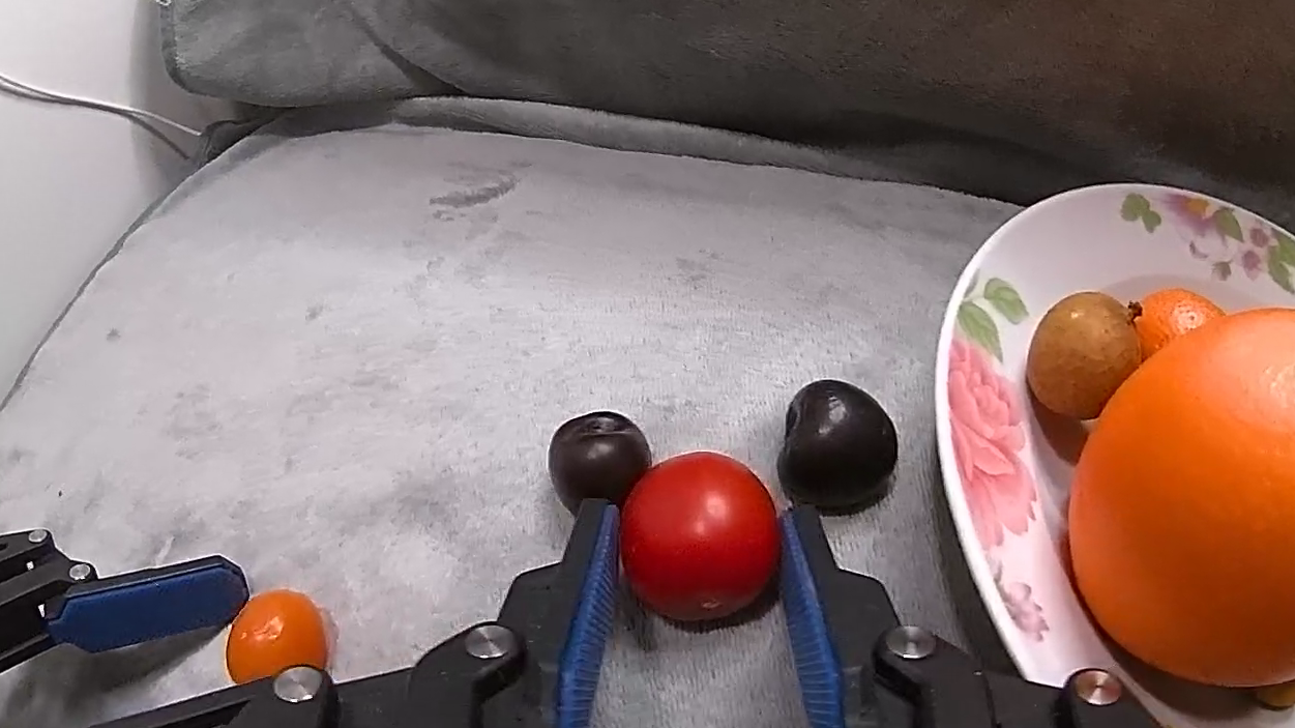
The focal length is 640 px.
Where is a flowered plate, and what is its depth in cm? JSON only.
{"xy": [1017, 470], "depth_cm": 11.4}
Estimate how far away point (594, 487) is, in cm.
12.9
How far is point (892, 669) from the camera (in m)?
0.072
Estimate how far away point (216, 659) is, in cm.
11.8
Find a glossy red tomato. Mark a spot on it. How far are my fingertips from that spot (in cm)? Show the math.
Where the fingertips would meet: pixel (694, 534), depth ≈ 12.9 cm
Glossy red tomato: pixel (700, 521), depth ≈ 11.0 cm
Forward = object depth - fingertip depth = 11.0 - 12.9 = -1.9 cm
Right of the fingertips ≈ 0.1 cm
Down from the fingertips ≈ -0.8 cm
Straight-line distance = √(forward² + right² + down²) = √((-1.9)² + 0.1² + (-0.8)²) = 2.1 cm
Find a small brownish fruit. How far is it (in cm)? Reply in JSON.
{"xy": [1086, 344], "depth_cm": 11.2}
